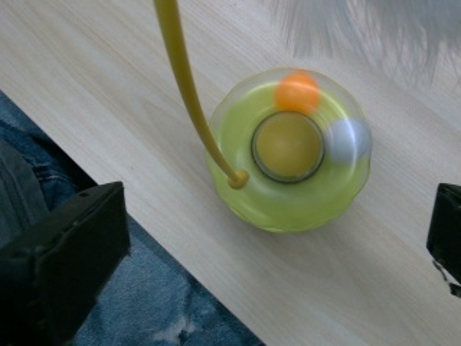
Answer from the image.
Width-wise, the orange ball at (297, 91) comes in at 2.3 cm.
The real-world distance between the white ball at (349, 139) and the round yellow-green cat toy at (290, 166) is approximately 3.2 cm.
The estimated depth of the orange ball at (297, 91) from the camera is 16.1 cm.
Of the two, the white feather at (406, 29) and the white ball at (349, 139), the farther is the white feather.
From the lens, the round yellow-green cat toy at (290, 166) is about 15.6 cm away.
